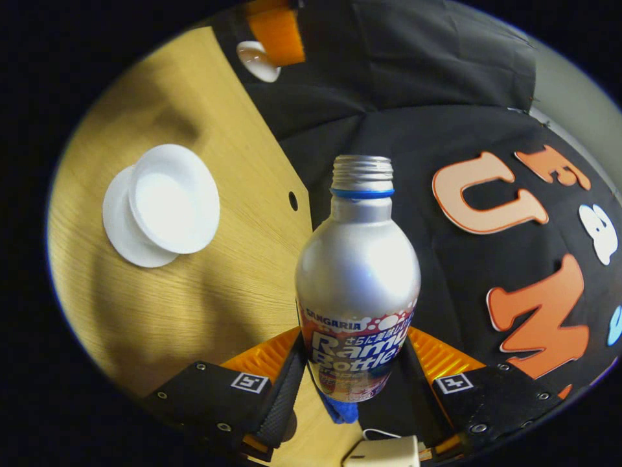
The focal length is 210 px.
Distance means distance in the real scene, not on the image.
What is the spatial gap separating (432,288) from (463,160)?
390mm

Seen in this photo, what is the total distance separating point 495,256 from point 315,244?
1.515 ft

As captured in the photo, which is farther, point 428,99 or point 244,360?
point 428,99

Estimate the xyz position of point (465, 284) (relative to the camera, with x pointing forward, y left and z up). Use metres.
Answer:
(0.333, -0.318, -0.123)

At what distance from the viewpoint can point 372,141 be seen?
0.54 m

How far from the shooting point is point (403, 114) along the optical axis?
19.59 inches

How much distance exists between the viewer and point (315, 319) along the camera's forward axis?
85 mm

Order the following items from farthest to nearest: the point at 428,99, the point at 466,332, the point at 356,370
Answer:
the point at 428,99 → the point at 466,332 → the point at 356,370

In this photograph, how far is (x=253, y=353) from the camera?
3.88 inches

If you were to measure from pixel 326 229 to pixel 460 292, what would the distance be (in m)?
0.41

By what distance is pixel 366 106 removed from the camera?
0.55 metres

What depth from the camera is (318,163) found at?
62.9cm

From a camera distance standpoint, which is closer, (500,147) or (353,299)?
(353,299)

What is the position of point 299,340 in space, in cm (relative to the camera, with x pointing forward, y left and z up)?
(11.6, 1.1, -7.7)

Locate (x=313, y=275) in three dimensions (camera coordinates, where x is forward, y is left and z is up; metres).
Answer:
(0.084, -0.001, -0.020)

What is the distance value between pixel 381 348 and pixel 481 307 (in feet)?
1.29

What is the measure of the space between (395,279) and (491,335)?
43.2 cm

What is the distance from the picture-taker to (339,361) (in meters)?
0.09

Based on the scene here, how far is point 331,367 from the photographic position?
9.3cm

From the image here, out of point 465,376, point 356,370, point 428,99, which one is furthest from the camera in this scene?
point 428,99

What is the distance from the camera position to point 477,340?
26.5cm

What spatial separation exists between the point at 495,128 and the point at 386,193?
67.9 cm
